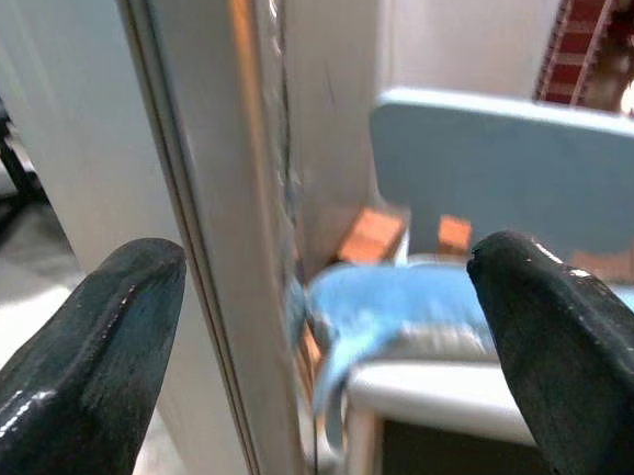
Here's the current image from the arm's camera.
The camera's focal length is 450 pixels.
How far is pixel [523, 266] from where the picture was taken?
Answer:
around 8.3 centimeters
How far is pixel [552, 295] from where the picture was taken?
Answer:
around 7.4 centimeters
What's the straight distance from pixel [547, 76] over to pixel [32, 347]?
Answer:
around 86.8 centimeters
